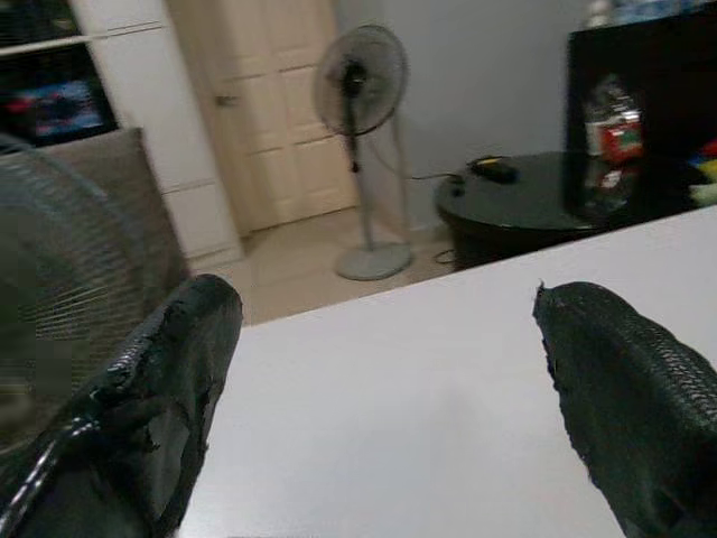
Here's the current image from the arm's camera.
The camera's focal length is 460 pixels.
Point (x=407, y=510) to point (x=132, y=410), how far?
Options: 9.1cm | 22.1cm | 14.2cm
22.1cm
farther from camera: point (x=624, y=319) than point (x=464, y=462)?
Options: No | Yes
No
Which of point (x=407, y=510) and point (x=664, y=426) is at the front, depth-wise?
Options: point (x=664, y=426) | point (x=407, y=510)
point (x=664, y=426)
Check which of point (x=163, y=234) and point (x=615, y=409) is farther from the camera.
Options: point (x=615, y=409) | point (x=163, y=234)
point (x=163, y=234)
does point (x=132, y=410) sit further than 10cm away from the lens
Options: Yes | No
No
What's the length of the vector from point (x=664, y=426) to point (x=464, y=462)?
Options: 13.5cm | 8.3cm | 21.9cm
21.9cm
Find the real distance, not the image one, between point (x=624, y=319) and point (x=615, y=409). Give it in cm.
1.5cm
